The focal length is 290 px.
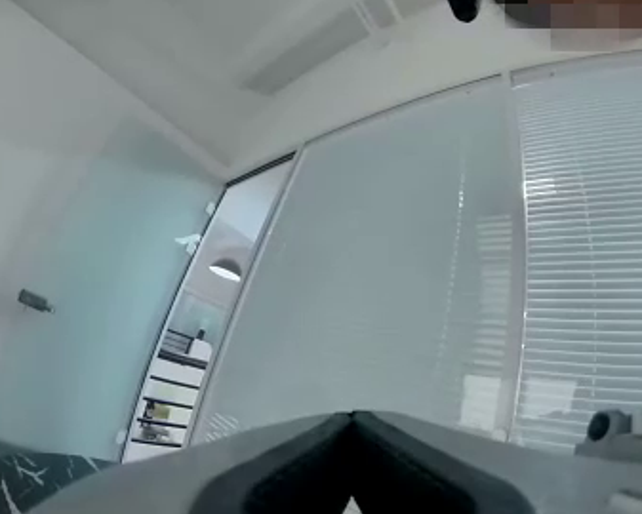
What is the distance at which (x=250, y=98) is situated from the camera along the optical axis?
9.080ft

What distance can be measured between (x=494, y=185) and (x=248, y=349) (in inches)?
42.35

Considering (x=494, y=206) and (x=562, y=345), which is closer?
(x=562, y=345)

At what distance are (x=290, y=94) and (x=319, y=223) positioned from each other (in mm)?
1868

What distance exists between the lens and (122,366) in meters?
1.75

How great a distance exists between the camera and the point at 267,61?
8.178ft

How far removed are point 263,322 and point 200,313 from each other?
5.627 feet

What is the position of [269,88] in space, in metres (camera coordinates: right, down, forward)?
(-0.557, -1.756, 2.797)

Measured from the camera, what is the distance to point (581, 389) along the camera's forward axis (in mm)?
408

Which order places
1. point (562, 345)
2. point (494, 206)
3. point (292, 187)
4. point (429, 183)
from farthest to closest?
point (292, 187) > point (429, 183) > point (494, 206) > point (562, 345)

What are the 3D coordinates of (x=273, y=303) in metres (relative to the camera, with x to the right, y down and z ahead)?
(-0.197, 0.190, 1.166)

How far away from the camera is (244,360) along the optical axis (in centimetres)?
111.8

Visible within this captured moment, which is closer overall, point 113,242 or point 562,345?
point 562,345

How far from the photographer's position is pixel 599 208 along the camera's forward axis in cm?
52.7

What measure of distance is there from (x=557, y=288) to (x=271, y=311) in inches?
38.60

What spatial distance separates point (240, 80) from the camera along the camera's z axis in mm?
2744

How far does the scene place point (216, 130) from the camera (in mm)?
2472

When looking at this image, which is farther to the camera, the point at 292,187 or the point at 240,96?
the point at 240,96

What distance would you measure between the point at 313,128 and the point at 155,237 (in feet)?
4.43

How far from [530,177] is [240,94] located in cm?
281.6

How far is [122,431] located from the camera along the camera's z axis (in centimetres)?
166.2

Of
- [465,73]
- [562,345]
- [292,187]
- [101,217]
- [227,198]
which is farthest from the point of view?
[227,198]

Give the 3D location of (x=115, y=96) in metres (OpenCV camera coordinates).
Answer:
(-1.515, -1.185, 1.765)
